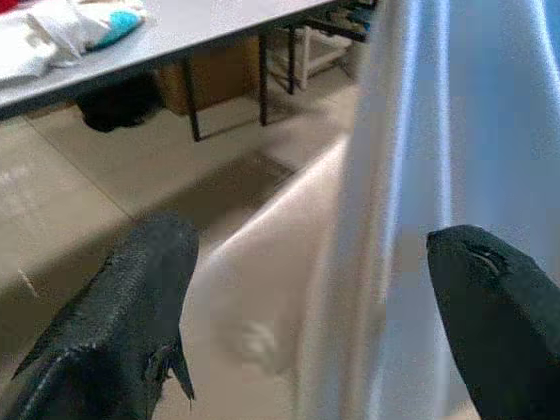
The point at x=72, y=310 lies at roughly 62 mm from the camera.
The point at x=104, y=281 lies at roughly 67 mm from the camera.
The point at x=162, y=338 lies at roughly 76 mm from the camera.
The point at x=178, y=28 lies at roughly 593 mm from the camera.
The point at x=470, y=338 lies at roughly 80 mm from the camera.
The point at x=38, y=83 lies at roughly 432 mm from the camera.
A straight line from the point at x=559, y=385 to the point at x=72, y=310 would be 74 mm long.
